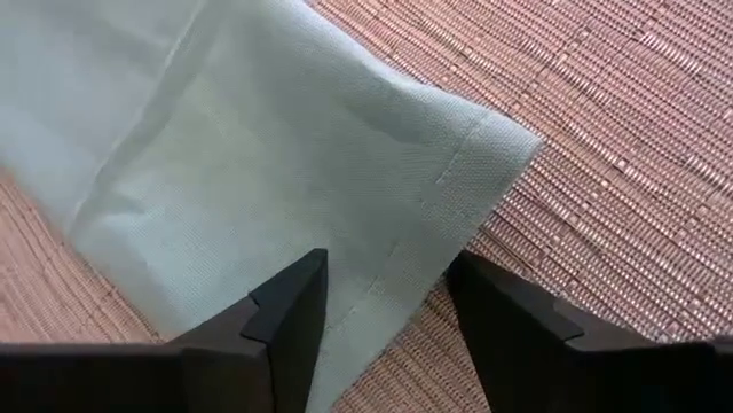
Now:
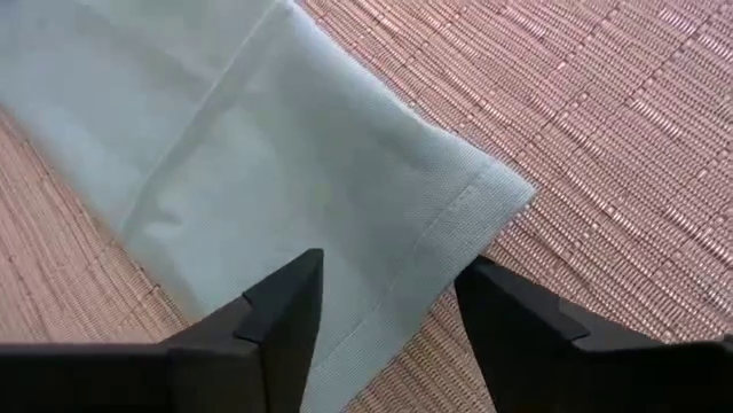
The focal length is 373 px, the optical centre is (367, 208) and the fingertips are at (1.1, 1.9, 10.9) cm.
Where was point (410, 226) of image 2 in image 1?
[396, 202]
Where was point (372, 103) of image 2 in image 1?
[344, 65]
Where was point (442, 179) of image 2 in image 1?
[429, 144]
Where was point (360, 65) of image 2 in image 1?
[326, 22]
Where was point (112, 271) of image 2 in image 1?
[66, 273]
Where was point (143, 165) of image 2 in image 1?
[96, 153]
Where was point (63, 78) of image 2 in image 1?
out of view
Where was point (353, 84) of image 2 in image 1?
[321, 45]
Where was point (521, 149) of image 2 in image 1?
[515, 101]
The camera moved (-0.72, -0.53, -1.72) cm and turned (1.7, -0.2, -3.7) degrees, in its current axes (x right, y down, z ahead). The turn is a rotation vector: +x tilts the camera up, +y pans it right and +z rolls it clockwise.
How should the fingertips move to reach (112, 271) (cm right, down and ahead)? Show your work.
In image 1: (66, 273)
Lens distortion: small
With the camera's turn undone = (66, 273) rotated by (-1.7, 0.2, 3.7) degrees = (63, 265)
Parallax in x = 63 − 112 = -49 px
Pixels from centre = 63 − 367 = -304 px
Depth = (focal length × move right − pixels from centre × move ahead) ÷ parallax = (373 × (-0.72) − (-304) × (-1.72)) ÷ (-49) = (-268.56 − 522.88) ÷ (-49) = -791.44 ÷ (-49) = 16.2 cm
Right of the camera = (x − centre x) × depth ÷ focal length = (112 − 367) × 16.2 ÷ 373 = -11.1 cm
Down from the camera = (y − centre y) × depth ÷ focal length = (271 − 208) × 16.2 ÷ 373 = 2.7 cm
Offset = (right, down, depth) − fingertips = (-11.1, 2.7, 16.2) − (1.1, 1.9, 10.9) = (-12.2, 0.8, 5.3) cm
Between the fingers? no
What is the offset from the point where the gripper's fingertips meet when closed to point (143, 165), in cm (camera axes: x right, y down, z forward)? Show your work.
In image 1: (96, 153)
Lens distortion: small
With the camera's turn undone = (96, 153) rotated by (-1.7, 0.2, 3.7) degrees = (103, 147)
Parallax in x = 103 − 143 = -40 px
Pixels from centre = 103 − 367 = -264 px
Depth = (focal length × move right − pixels from centre × move ahead) ÷ parallax = (373 × (-0.72) − (-264) × (-1.72)) ÷ (-40) = (-268.56 − 454.08) ÷ (-40) = -722.64 ÷ (-40) = 18.1 cm
Right of the camera = (x − centre x) × depth ÷ focal length = (143 − 367) × 18.1 ÷ 373 = -10.9 cm
Down from the camera = (y − centre y) × depth ÷ focal length = (165 − 208) × 18.1 ÷ 373 = -2.1 cm
Offset = (right, down, depth) − fingertips = (-10.9, -2.1, 18.1) − (1.1, 1.9, 10.9) = (-12.0, -4.0, 7.2) cm
Between the fingers? no
